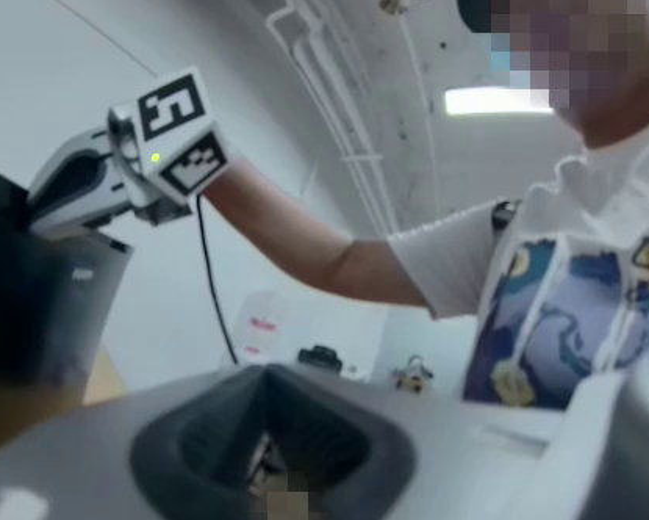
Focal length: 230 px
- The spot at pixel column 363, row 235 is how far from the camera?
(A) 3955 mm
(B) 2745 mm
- A
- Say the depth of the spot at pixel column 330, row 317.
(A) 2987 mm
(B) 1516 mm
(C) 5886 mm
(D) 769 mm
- A
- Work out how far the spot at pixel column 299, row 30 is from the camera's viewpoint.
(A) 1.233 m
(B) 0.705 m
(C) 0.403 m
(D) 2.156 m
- A
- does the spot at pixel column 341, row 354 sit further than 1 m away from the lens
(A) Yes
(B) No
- A
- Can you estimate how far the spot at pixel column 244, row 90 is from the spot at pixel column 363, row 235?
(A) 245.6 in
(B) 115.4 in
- B
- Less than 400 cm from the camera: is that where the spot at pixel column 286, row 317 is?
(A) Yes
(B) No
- A
